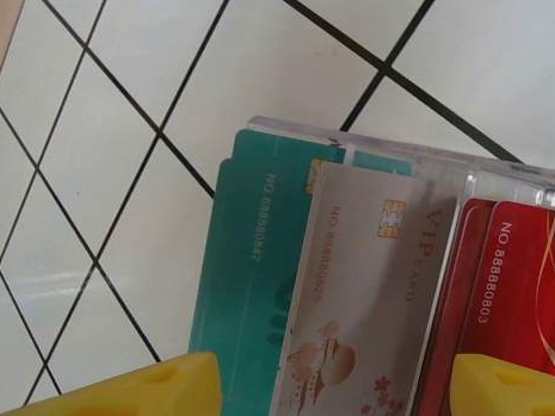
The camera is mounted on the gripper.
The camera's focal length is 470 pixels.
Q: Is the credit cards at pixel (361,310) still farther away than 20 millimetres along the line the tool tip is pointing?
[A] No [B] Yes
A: [B] Yes
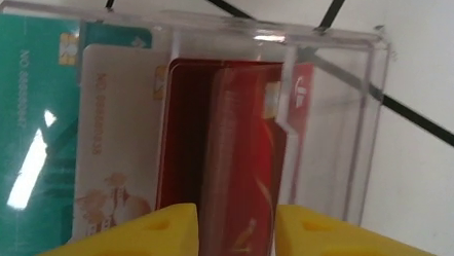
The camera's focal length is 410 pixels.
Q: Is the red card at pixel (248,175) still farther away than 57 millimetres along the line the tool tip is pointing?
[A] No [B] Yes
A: [A] No
